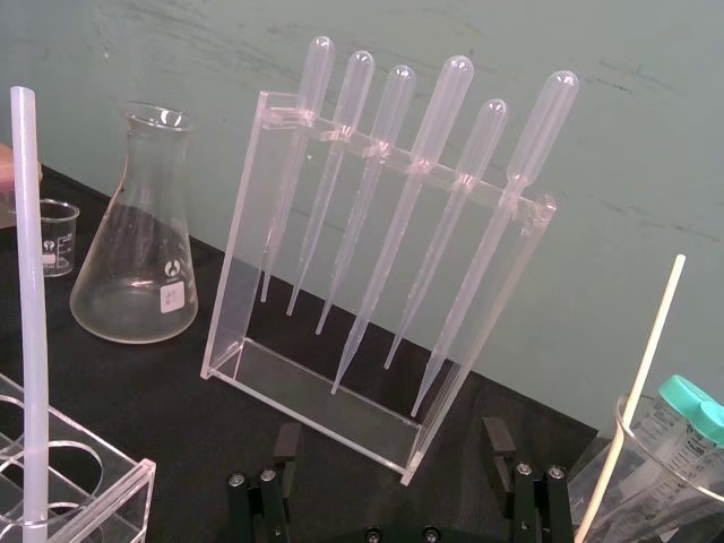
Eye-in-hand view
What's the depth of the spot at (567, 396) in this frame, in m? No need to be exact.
Roughly 0.65 meters from the viewpoint.
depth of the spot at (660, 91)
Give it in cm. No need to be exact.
50 centimeters or so.
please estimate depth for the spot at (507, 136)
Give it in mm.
Approximately 577 millimeters.
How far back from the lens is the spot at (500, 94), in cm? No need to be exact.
It's 56 centimeters away.
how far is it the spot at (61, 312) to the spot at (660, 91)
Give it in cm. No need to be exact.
They're about 63 centimeters apart.
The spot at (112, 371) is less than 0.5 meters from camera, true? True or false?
True.
